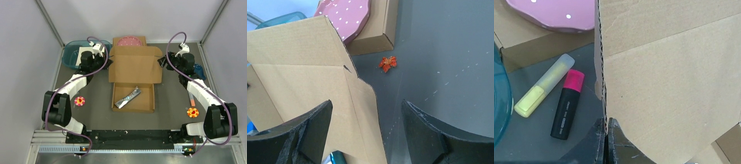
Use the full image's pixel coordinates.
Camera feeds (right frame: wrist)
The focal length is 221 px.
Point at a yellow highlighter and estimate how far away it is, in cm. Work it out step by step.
Position in the image: (543, 93)
Opposite edges: (518, 114), (570, 57)
Size in pixels = sqrt((570 - 518)**2 + (114 - 57)**2) = 77 px
Physical size ~ 11.8 cm
Depth = focal length * physical size / size in pixels = 221 * 11.8 / 77 = 33.9 cm
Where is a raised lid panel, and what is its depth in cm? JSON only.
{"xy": [676, 90], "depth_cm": 21.5}
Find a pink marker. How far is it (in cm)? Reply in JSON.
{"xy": [568, 104], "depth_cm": 31.7}
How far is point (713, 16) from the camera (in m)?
0.200
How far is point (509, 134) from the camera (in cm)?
29.0
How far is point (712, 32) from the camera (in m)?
0.209
